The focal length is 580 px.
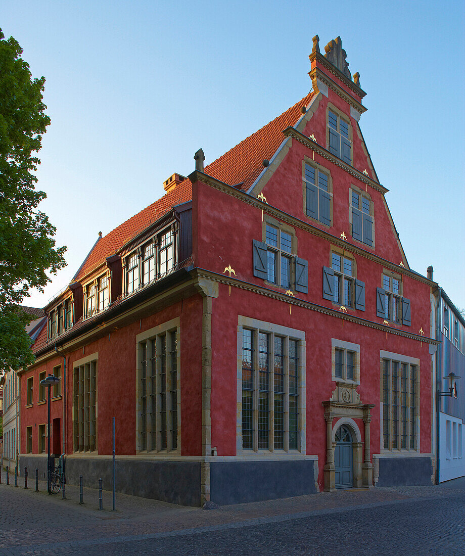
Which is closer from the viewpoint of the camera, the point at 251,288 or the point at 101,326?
the point at 251,288

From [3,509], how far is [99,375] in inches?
313

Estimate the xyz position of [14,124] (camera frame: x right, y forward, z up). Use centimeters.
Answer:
(-524, 1390, 371)

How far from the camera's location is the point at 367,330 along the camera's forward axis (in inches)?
887

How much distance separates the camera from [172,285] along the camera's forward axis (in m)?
17.3

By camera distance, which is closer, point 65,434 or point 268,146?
point 268,146

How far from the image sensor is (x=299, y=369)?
19016 millimetres

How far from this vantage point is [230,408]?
16.3 metres

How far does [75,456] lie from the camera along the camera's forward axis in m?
24.3

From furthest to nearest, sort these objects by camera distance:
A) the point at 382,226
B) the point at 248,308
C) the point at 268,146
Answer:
the point at 382,226 → the point at 268,146 → the point at 248,308

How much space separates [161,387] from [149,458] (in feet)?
7.22

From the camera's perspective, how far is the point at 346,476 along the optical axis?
809 inches

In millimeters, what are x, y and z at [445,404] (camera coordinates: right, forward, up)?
(10622, 28750, -6287)

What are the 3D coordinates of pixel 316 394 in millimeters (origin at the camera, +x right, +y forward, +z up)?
(2839, 19453, -3913)

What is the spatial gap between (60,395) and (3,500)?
359 inches

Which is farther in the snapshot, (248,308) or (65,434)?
(65,434)

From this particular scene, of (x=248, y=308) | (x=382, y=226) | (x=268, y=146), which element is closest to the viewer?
(x=248, y=308)

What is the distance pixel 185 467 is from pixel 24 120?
33.0 ft

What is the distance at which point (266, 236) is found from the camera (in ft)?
61.6

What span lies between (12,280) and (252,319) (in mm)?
6953

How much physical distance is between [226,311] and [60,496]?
8.70 meters

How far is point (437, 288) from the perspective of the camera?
27.5 metres

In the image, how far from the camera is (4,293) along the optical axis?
14.8 meters
